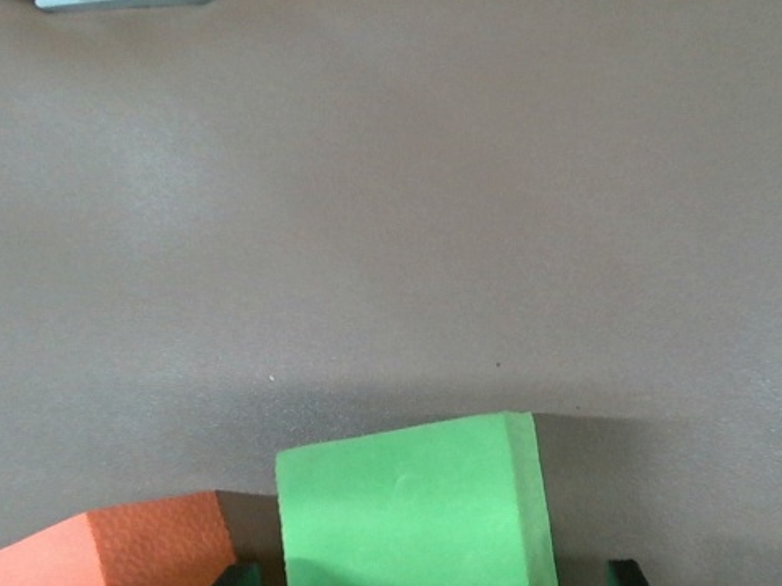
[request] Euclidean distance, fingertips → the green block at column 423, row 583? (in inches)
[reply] about 0.9 inches
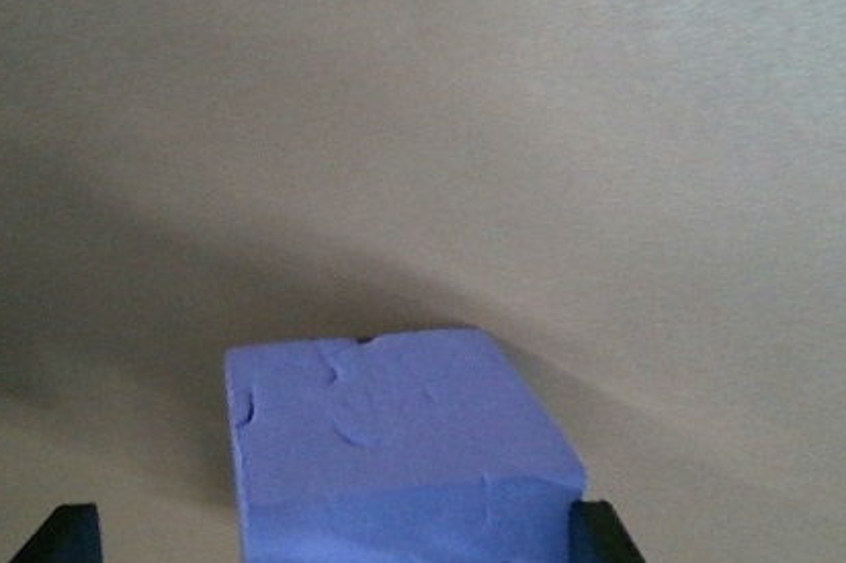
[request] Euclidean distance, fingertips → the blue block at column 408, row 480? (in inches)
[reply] about 1.4 inches
